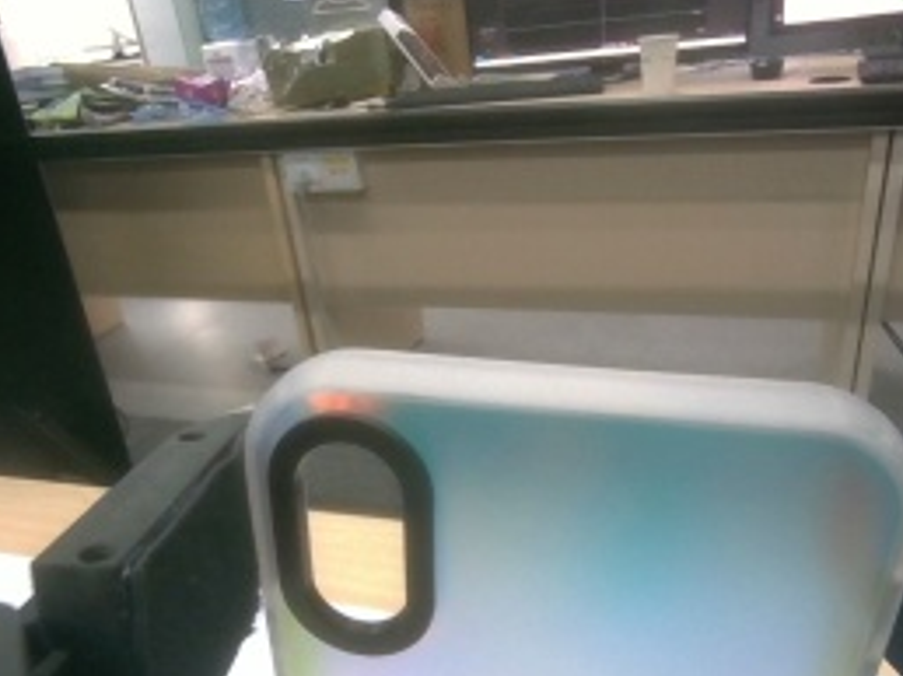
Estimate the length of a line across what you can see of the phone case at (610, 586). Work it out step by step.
Actual span ≈ 6.8 cm
Endpoints: (264, 586), (901, 586)
Span in pixels = 901 − 264 = 637 px
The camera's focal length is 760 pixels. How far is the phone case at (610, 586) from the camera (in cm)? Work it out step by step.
Depth = focal length × actual span / span in pixels = 760 × 6.8 / 637 = 8.1 cm
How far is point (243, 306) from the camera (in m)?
2.752
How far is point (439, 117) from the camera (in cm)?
140.0
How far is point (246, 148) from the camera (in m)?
1.533
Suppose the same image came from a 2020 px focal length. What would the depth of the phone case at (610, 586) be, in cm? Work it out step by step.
Depth = focal length × actual span / span in pixels = 2020 × 6.8 / 637 = 21.6 cm
